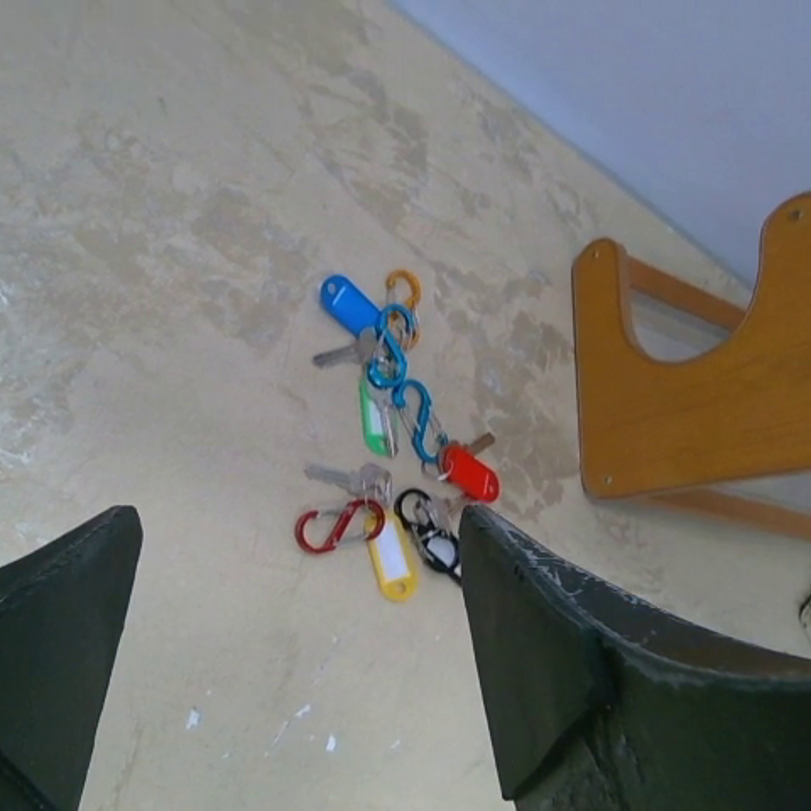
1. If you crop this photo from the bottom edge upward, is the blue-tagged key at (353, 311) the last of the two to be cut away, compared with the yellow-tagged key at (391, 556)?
yes
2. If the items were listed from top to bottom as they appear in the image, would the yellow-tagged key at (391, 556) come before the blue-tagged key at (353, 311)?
no
